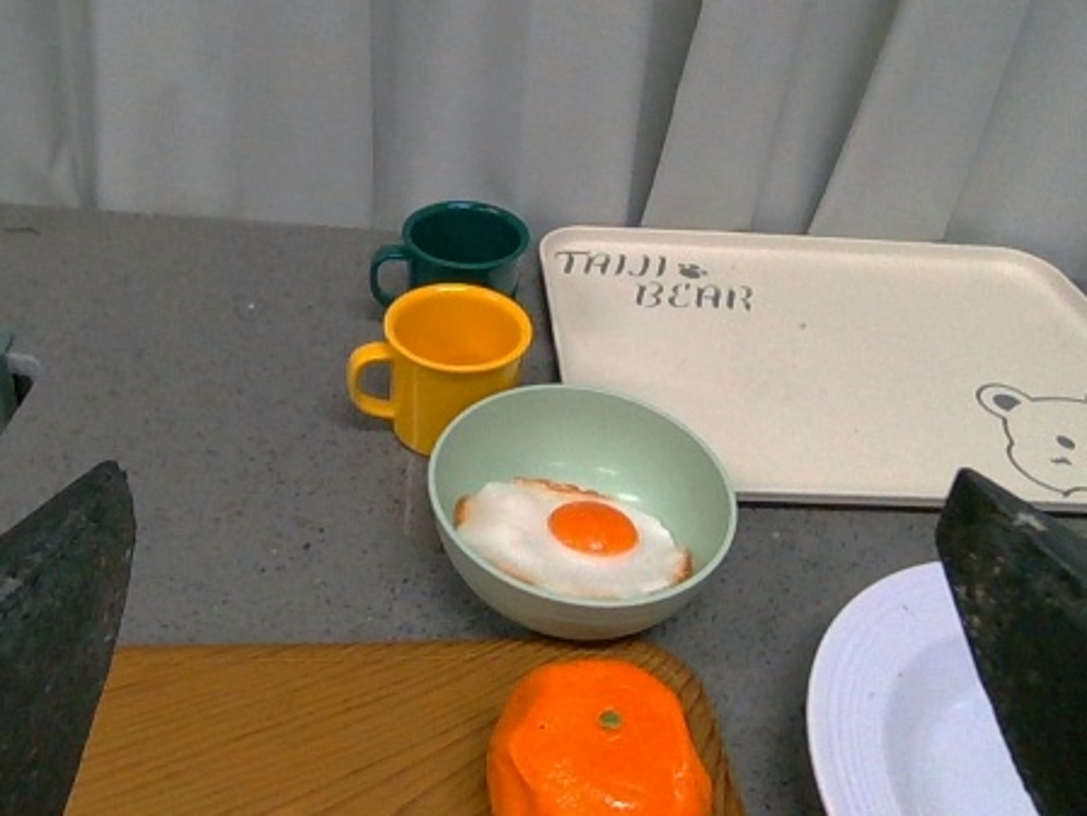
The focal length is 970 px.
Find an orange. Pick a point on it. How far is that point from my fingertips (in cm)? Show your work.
Where the fingertips would meet: at (537, 497), depth ≈ 10.2 cm
Orange: at (599, 771), depth ≈ 30.2 cm
Ahead = object depth − fingertip depth = 30.2 − 10.2 = 20.0 cm
Right of the fingertips ≈ 4.0 cm
Down from the fingertips ≈ 12.3 cm
Total distance = √(ahead² + right² + down²) = √(20.0² + 4.0² + 12.3²) = 23.8 cm
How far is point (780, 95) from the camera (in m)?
0.662
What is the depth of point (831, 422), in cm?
56.4
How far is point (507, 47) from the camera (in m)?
0.659
